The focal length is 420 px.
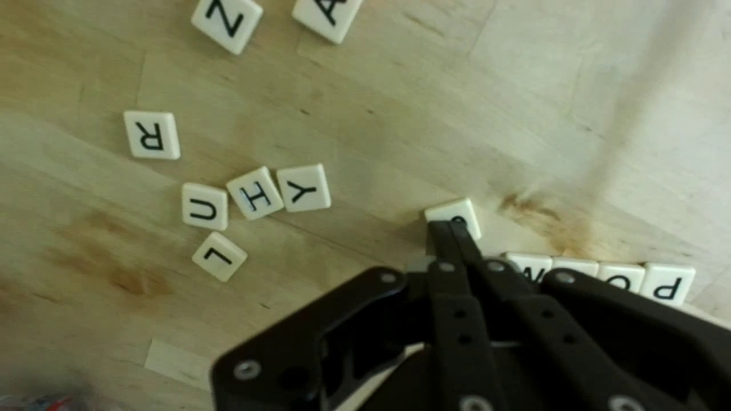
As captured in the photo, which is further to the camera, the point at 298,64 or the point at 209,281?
the point at 209,281

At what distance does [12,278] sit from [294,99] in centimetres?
17.6

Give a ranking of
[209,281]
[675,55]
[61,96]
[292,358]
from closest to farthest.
1. [292,358]
2. [675,55]
3. [61,96]
4. [209,281]

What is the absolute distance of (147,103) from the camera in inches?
6.45

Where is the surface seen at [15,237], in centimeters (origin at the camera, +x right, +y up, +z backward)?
(-16.6, -1.4, -19.8)

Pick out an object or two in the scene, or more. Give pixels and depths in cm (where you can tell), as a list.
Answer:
- table (371,159): 16.5 cm
- loose tile (451,210): 17.0 cm
- aligned word (619,275)

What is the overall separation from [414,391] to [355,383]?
0.033 m

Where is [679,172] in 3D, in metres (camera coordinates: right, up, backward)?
(0.116, 0.013, -0.156)

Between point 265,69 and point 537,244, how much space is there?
12.8 centimetres

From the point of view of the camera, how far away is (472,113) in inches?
6.07

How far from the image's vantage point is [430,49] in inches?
5.75

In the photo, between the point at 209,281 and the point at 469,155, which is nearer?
the point at 469,155

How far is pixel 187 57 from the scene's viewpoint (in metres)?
0.155

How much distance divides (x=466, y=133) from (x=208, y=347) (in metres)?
0.167

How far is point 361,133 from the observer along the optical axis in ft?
0.528

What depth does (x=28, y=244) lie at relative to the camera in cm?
19.9

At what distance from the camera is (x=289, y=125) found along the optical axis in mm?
162

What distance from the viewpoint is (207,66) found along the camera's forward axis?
156 millimetres
